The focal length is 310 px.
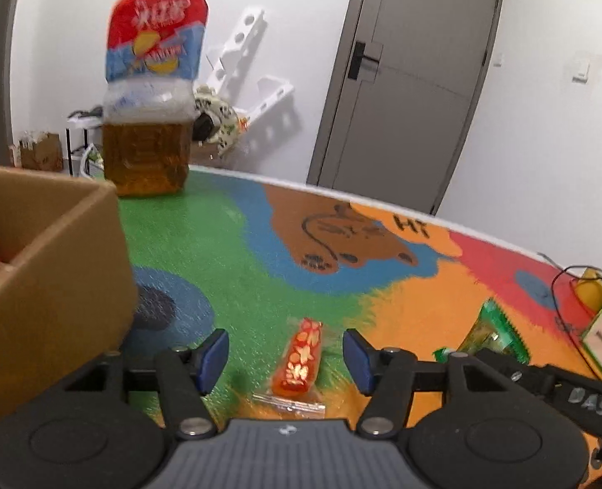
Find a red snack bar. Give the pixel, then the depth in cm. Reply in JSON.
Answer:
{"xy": [304, 359], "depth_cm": 15.3}

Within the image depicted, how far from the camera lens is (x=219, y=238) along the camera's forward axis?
0.281 metres

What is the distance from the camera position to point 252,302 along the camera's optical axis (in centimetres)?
22.3

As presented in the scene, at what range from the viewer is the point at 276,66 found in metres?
1.490

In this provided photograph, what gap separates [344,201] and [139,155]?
0.263m

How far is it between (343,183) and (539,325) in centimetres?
162.3

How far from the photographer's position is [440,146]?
65.32 inches

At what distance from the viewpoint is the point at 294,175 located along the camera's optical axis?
6.003ft

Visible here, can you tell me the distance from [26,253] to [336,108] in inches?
68.20

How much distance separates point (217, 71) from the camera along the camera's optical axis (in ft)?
4.611

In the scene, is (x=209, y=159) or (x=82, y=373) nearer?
(x=82, y=373)

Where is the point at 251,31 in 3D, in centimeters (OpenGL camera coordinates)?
(-24.6, 112.5, -133.9)

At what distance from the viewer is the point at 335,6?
1.291 m

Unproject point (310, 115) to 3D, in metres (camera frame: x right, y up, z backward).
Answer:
(0.061, 0.726, -1.635)

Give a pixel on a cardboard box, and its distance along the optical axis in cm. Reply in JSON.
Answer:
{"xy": [61, 275], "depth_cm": 9.0}

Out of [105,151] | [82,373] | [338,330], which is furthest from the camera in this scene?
[105,151]

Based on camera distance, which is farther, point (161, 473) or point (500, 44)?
point (500, 44)

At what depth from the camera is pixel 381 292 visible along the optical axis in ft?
0.870

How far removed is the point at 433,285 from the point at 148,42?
37.3cm
